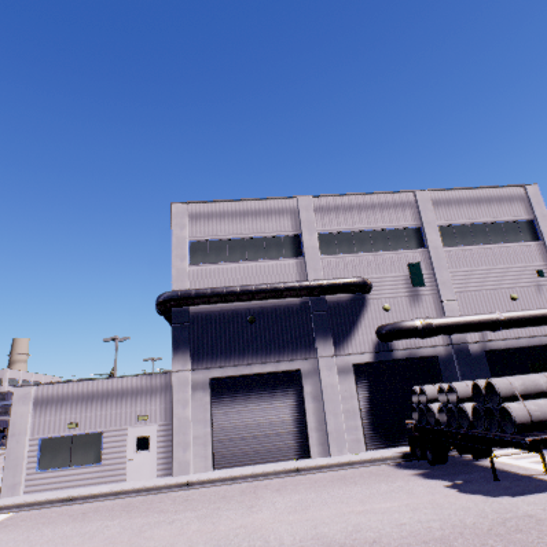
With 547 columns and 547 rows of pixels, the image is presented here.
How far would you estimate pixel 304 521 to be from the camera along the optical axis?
13588mm

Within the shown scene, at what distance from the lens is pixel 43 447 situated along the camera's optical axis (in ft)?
77.7

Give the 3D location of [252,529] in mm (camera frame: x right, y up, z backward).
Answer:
(-571, -6967, -13364)

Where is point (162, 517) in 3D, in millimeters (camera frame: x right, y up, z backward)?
(-3689, -8023, -16152)

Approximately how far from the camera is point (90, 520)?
670 inches

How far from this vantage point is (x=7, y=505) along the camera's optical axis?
20.6 m

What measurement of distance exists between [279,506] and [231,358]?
34.0 feet

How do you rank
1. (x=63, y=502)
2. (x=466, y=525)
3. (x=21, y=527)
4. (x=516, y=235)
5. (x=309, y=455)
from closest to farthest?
(x=466, y=525)
(x=21, y=527)
(x=63, y=502)
(x=309, y=455)
(x=516, y=235)

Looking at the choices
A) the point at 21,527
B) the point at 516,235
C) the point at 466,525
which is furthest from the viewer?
the point at 516,235

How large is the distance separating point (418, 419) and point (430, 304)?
27.1ft

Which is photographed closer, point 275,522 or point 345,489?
point 275,522

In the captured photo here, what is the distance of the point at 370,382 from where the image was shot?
26.0m

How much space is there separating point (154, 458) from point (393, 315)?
15.1 metres

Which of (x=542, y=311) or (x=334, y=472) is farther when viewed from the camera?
(x=542, y=311)

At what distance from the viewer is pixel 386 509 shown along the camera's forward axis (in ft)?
45.6

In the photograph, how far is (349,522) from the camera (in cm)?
1293

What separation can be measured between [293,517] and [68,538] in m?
6.94

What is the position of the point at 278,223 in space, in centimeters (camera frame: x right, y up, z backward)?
(34, 329, -2777)

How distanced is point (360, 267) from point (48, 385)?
60.8 ft

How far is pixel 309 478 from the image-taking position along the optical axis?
20299mm

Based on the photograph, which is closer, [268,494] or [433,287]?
[268,494]

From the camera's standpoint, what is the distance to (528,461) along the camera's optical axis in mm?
18772

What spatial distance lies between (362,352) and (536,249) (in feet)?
45.7
